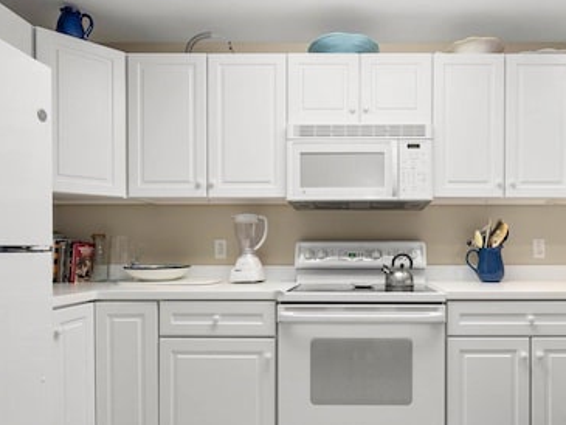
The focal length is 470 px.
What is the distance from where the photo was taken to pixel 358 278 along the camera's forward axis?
2703 millimetres

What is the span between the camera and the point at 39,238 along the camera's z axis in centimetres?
140

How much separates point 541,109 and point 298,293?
5.37 feet

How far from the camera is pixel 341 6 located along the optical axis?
2.54 meters

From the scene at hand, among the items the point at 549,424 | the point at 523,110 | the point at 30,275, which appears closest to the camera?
the point at 30,275

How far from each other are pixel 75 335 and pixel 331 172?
1404mm

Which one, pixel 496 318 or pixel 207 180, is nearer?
pixel 496 318

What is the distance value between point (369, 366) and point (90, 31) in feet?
7.55

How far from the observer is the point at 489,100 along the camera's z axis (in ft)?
8.04

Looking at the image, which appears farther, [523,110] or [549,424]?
[523,110]

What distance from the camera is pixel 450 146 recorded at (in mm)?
2463

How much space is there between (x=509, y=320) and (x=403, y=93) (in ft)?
4.26

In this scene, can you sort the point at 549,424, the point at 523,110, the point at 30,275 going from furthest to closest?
1. the point at 523,110
2. the point at 549,424
3. the point at 30,275

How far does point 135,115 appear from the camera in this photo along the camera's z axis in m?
2.73

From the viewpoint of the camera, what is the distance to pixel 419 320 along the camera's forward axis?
2.06m

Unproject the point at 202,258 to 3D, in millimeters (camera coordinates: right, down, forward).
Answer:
(-475, 289, 2976)

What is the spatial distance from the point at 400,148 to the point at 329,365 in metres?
1.16

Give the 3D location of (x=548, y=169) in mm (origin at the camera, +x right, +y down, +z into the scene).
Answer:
(1439, -235, 2393)

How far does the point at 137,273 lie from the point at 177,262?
0.30 m

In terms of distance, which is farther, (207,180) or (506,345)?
(207,180)

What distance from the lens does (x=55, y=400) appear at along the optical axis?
2.01 m

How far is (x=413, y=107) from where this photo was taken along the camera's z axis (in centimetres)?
251

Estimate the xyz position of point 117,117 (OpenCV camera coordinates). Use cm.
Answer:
(-85, -49, 270)
